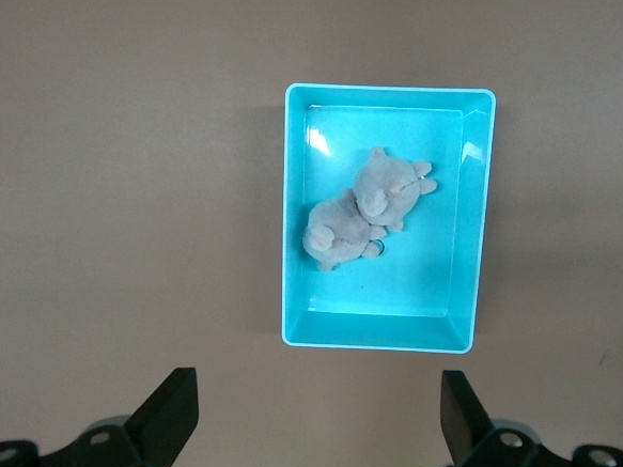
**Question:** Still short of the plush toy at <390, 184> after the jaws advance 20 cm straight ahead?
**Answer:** yes

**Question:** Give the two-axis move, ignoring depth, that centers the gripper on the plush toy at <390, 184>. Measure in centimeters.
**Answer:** right by 6.6 cm; up by 9.7 cm

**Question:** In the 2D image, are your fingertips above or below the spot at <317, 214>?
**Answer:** below

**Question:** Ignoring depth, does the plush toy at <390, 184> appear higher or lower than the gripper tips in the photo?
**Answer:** higher

